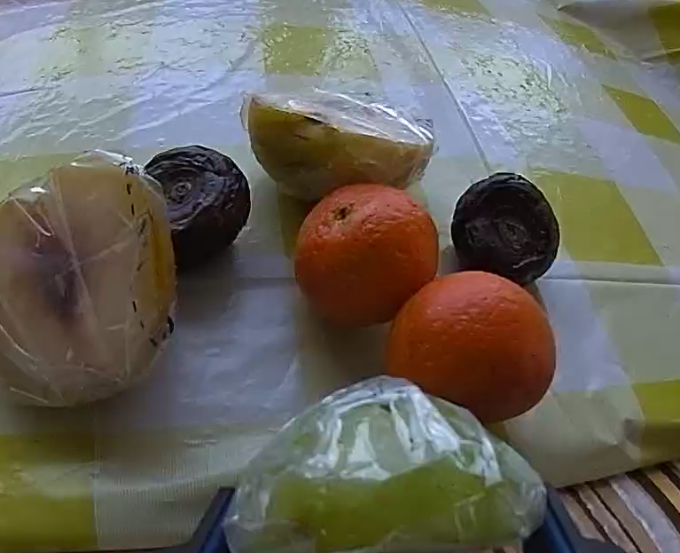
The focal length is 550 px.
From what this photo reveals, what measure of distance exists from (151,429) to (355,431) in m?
0.066

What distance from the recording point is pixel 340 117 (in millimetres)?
163

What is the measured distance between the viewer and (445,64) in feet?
0.934

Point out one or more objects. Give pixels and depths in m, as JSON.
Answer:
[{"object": "checked tablecloth", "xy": [479, 0], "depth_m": 0.379}]

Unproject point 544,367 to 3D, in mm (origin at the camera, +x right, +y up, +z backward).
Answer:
(51, -22, -127)

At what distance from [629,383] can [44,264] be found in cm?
18.6

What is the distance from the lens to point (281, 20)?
0.927 feet

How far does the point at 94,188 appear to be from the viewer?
12.3 centimetres

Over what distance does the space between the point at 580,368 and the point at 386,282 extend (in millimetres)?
80

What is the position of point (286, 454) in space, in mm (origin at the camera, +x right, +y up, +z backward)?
(-10, -30, -91)

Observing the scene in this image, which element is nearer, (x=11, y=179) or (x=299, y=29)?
(x=11, y=179)

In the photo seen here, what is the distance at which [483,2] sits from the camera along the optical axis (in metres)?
0.379

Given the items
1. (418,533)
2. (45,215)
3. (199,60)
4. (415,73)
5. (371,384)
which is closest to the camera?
(418,533)

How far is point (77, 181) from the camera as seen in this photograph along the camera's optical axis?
4.89 inches

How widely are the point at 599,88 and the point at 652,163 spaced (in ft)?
0.258

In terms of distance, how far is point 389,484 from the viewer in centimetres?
8.1

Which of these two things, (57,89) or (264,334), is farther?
(57,89)

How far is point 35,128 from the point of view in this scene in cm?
19.4
